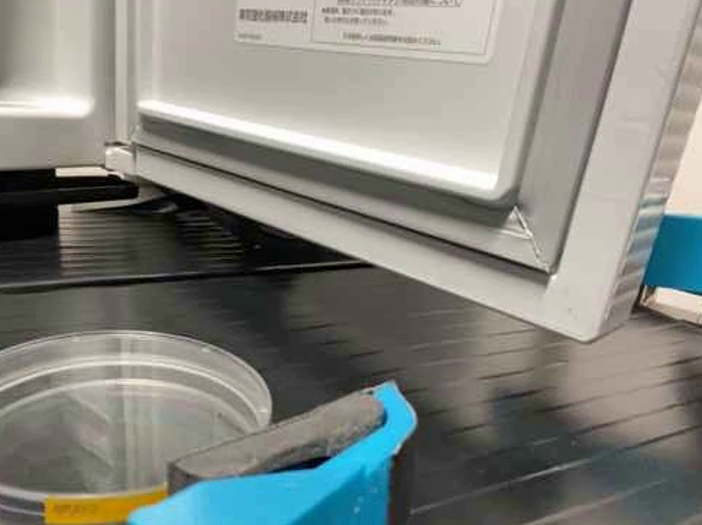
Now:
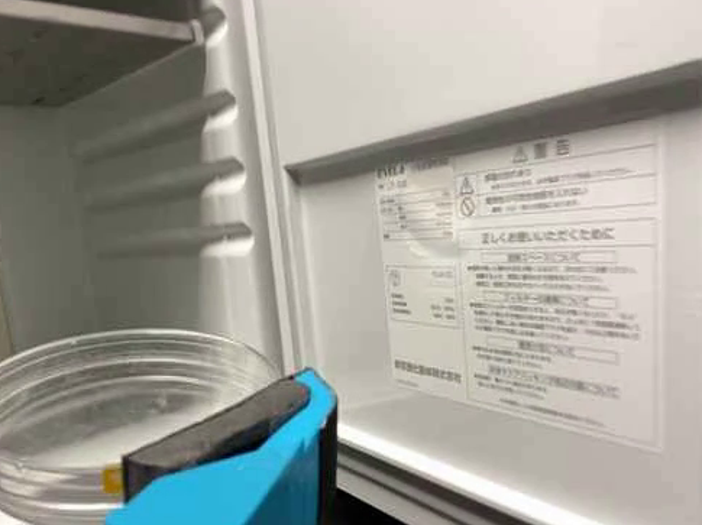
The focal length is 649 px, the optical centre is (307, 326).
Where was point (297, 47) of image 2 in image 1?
out of view
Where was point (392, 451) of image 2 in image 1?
[222, 125]
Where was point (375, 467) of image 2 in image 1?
[201, 149]
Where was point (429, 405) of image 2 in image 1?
[269, 59]
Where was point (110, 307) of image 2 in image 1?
out of view
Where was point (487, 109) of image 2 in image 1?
out of view
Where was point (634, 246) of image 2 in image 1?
out of view
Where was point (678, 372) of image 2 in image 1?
out of view
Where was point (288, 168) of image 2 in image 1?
out of view
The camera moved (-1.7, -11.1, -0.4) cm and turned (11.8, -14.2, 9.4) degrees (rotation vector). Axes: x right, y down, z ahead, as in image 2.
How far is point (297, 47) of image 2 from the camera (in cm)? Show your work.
In image 1: out of view, so can't triangulate
Depth by eye ≈ 38.5 cm
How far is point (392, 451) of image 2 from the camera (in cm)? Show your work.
In image 1: (222, 125)
Lens distortion: small
Without the rotation = (222, 125) rotated by (-11.8, 14.2, -9.4) degrees = (364, 268)
Parallax in y = 268 - 451 = -183 px
Pixels from centre = 268 - 326 = -58 px
Depth = (focal length * move down - pixels from centre * move ahead) / parallax = (649 * (-11.1) - (-58) * (-0.4)) / (-183) = (-7203.9 - 23.2) / (-183) = -7227.1 / (-183) = 39.5 cm
